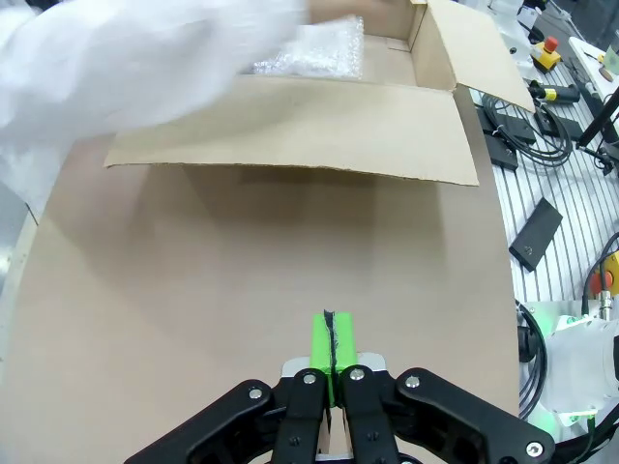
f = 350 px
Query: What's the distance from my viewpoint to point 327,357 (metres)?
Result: 0.122
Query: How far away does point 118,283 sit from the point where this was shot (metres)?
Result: 0.338
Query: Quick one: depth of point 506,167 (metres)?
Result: 0.597
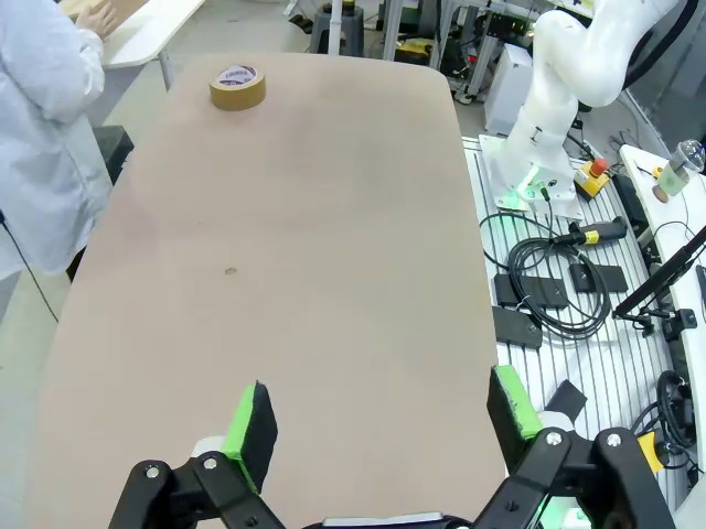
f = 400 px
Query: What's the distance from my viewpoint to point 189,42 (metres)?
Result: 2.430
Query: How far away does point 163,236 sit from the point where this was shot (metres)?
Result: 0.525
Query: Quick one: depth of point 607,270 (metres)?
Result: 0.738
